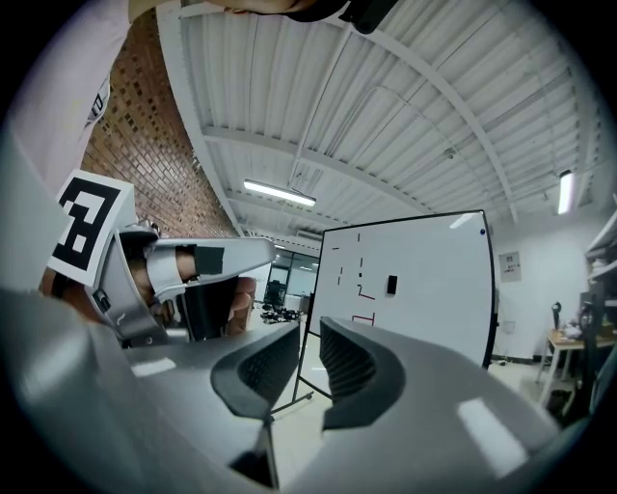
So how far away from us is the point at (349, 134) in this picture? A rough figure will do.
roughly 146 centimeters
Camera distance of the point at (357, 137)? A rough figure will do.
roughly 148 centimeters
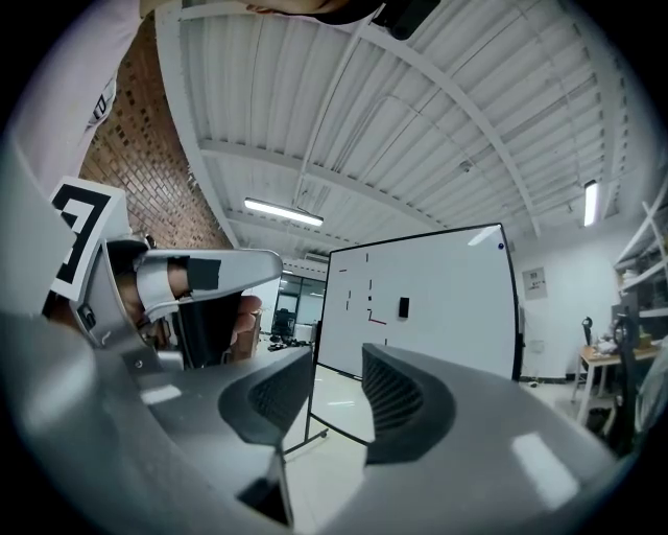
So how far away from us is the point at (220, 159) in this picture? A rough figure will do.
roughly 166 centimeters
Camera distance of the point at (399, 131)? A rough figure will do.
roughly 123 centimeters
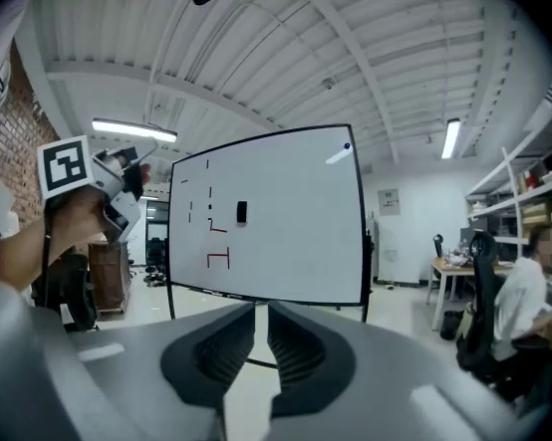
So how far away from us is the point at (165, 206) in this picture? A rough figure will do.
roughly 419 centimeters
Camera distance of the point at (230, 90)? A rough figure will do.
roughly 150 centimeters
